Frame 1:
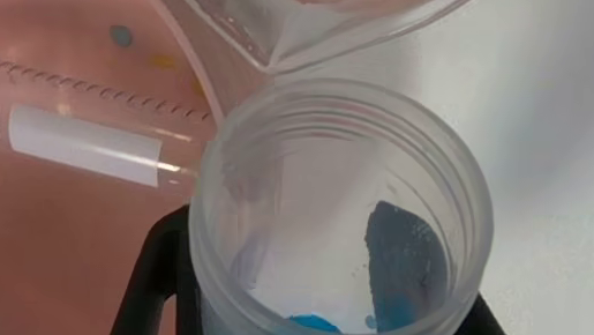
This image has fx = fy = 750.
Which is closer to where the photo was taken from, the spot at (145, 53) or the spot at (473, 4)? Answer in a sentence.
The spot at (473, 4) is the nearer one.
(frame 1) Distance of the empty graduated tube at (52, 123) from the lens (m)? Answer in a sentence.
The empty graduated tube at (52, 123) sits about 0.224 metres away.
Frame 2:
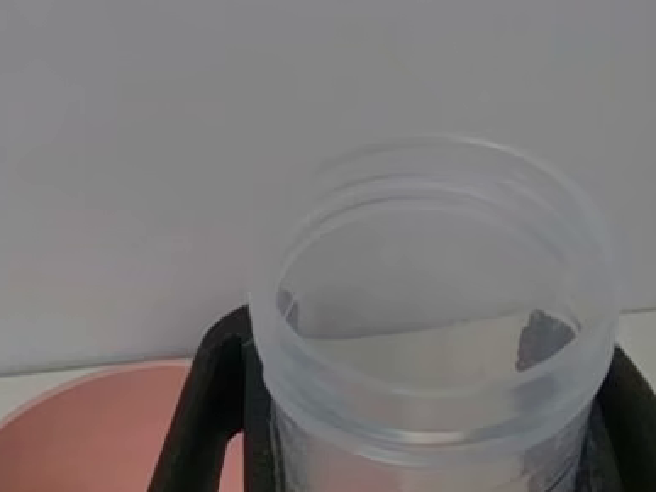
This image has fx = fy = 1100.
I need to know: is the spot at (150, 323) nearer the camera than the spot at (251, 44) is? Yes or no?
no
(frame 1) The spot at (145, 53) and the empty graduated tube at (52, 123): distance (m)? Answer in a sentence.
It comes to 0.046 metres.
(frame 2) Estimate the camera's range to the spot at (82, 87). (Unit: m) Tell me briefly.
Estimated at 0.362 metres.
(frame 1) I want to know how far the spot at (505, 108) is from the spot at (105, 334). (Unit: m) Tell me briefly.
Around 0.147 metres, point to point.
